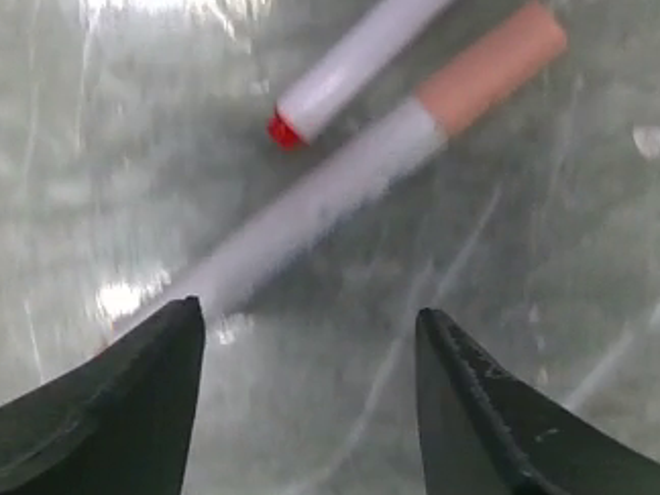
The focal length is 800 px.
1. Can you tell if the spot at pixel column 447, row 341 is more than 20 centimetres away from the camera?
no
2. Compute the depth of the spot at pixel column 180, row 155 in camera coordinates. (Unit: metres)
0.171 metres
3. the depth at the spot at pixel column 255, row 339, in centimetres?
18.4 centimetres
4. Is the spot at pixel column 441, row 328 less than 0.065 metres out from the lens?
no
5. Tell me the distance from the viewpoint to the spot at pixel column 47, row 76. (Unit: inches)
6.5 inches
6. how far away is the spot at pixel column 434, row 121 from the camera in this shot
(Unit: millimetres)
161 millimetres
